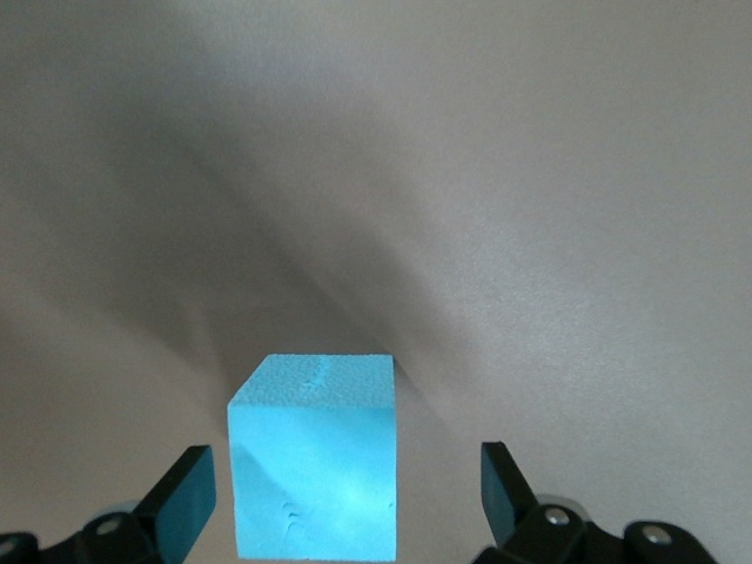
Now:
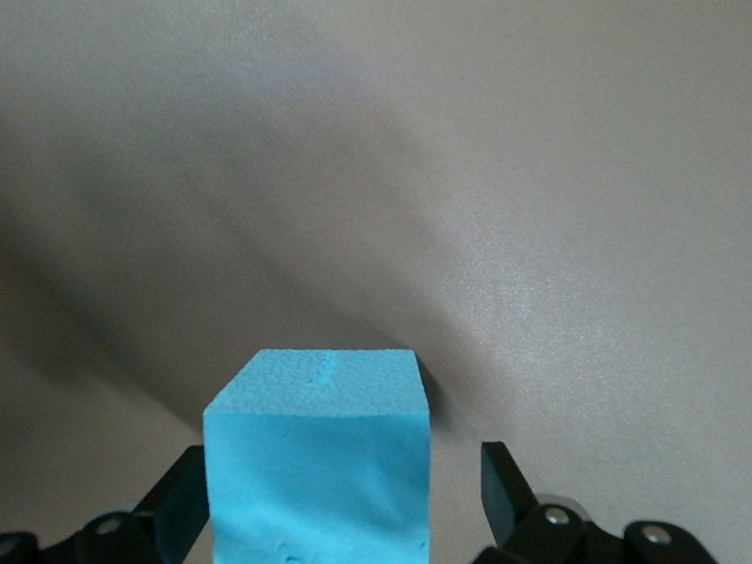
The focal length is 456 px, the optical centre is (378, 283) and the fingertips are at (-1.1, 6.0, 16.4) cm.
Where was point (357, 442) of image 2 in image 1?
[341, 429]
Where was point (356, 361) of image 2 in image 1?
[345, 365]
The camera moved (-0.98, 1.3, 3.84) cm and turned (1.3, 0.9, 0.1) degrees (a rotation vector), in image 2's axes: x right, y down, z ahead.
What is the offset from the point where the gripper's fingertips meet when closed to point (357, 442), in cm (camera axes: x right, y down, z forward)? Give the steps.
In image 1: (341, 429)
Lens distortion: small
With the camera's turn undone = (341, 429) rotated by (-1.3, -0.9, -0.1) degrees = (334, 441)
Disparity in x = 334 - 357 = -23 px
Pixels from centre = 334 - 378 = -44 px
Depth = (focal length · move right - pixels from centre · move ahead) / disparity = (456 · (-0.98) - (-44) · 3.84) / (-23) = (-446.88 - (-168.96)) / (-23) = -277.92 / (-23) = 12.1 cm
Right of the camera = (x - centre x) · depth / focal length = (357 - 378) · 12.1 / 456 = -0.6 cm
Down from the camera = (y - centre y) · depth / focal length = (442 - 283) · 12.1 / 456 = 4.2 cm
Offset = (right, down, depth) - fingertips = (-0.6, 4.2, 12.1) - (-1.1, 6.0, 16.4) = (0.5, -1.8, -4.3) cm
Between the fingers? no
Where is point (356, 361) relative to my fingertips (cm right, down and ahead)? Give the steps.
In image 1: (345, 365)
Lens distortion: small
With the camera's turn undone = (345, 365) rotated by (-1.3, -0.9, -0.1) degrees = (338, 376)
Disparity in x = 338 - 356 = -18 px
Pixels from centre = 338 - 378 = -40 px
Depth = (focal length · move right - pixels from centre · move ahead) / disparity = (456 · (-0.98) - (-40) · 3.84) / (-18) = (-446.88 - (-153.6)) / (-18) = -293.28 / (-18) = 16.3 cm
Right of the camera = (x - centre x) · depth / focal length = (356 - 378) · 16.3 / 456 = -0.8 cm
Down from the camera = (y - centre y) · depth / focal length = (361 - 283) · 16.3 / 456 = 2.8 cm
Offset = (right, down, depth) - fingertips = (-0.8, 2.8, 16.3) - (-1.1, 6.0, 16.4) = (0.3, -3.2, -0.1) cm
Between the fingers? no
